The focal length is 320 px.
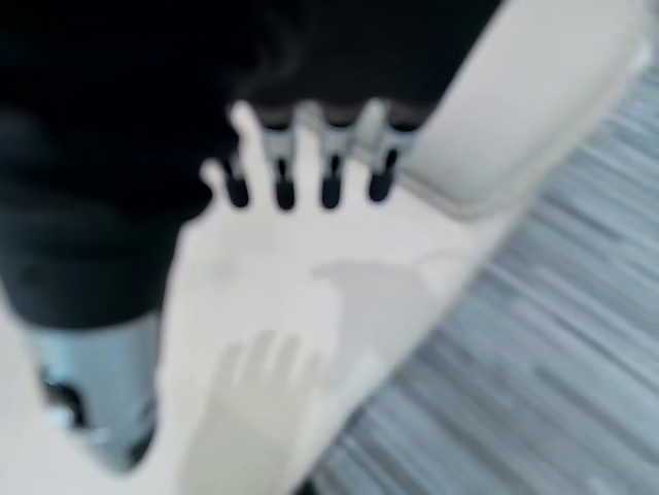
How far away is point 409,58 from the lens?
64 mm

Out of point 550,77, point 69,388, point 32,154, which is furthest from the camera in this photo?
point 550,77

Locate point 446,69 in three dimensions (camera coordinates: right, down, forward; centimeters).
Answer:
(2.7, -4.0, 6.8)

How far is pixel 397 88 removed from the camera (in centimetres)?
6.9

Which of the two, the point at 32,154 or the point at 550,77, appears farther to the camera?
the point at 550,77

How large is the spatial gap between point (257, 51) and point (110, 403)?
0.300 feet

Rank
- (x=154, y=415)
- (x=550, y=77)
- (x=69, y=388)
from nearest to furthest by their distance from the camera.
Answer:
(x=69, y=388), (x=154, y=415), (x=550, y=77)

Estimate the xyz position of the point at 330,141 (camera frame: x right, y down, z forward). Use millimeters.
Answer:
(6, -46, 123)

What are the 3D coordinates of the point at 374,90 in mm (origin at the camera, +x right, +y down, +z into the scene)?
(13, -36, 68)

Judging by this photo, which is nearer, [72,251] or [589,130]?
[72,251]

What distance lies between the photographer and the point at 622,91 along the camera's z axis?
0.239 meters

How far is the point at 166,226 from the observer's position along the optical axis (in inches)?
2.59

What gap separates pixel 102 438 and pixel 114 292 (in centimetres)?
5.3

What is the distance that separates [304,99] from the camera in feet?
0.219

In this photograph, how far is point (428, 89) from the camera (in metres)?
0.070

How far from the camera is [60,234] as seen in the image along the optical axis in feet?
0.192

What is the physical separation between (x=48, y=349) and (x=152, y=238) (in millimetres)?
37

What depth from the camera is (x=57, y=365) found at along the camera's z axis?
7.6 centimetres

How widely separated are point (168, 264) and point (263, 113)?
4.8 centimetres

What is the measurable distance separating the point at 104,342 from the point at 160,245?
0.029 metres

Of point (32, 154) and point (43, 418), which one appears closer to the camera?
point (32, 154)

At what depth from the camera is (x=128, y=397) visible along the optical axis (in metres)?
0.089
